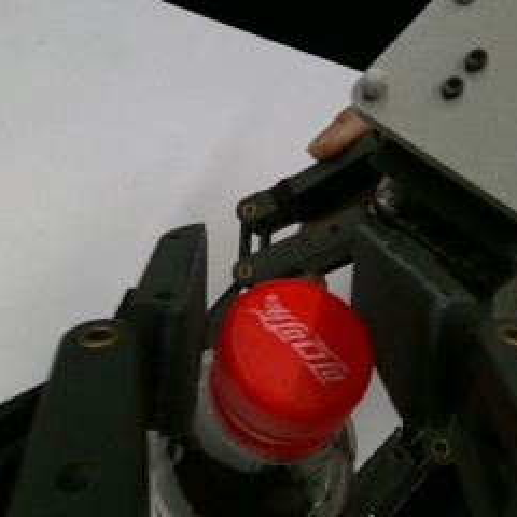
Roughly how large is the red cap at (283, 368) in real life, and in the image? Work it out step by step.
Physical size ~ 3.2 cm
Endpoints: (234, 434), (336, 298)
Apparent size = sqrt((336 - 234)**2 + (434 - 298)**2) = 170 px
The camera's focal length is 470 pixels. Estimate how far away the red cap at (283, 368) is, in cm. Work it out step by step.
Depth = focal length * physical size / apparent size = 470 * 3.2 / 170 = 8.8 cm
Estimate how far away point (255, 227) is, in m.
0.171
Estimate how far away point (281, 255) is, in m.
0.164
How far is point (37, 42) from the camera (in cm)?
41.2
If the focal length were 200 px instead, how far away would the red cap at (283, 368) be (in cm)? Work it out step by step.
Depth = focal length * physical size / apparent size = 200 * 3.2 / 170 = 3.8 cm
